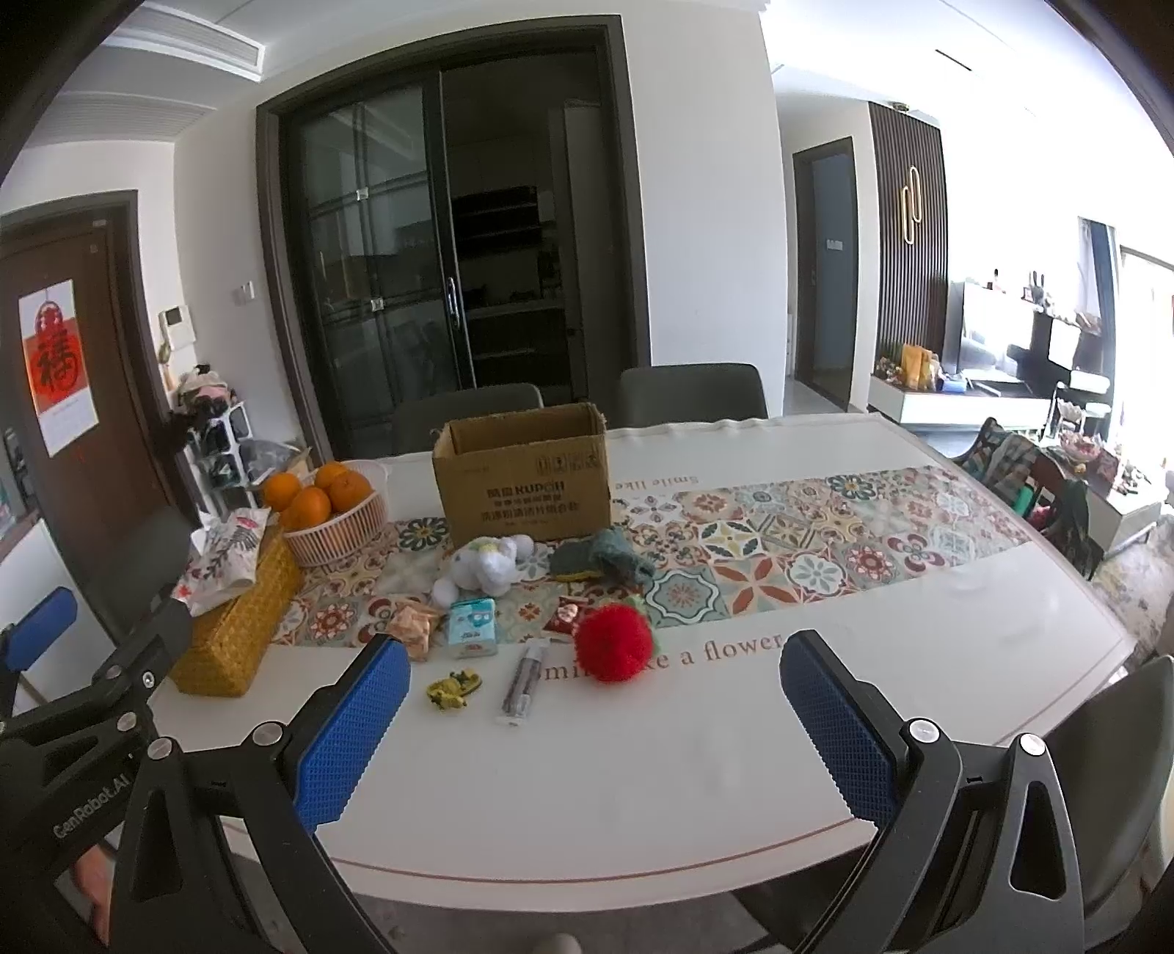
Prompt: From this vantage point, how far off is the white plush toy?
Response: Roughly 20.2 inches

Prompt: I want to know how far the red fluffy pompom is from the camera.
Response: Roughly 16.4 inches

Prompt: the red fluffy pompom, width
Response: Roughly 2.9 inches

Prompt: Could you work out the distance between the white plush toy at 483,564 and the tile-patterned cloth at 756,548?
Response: Roughly 14.1 inches

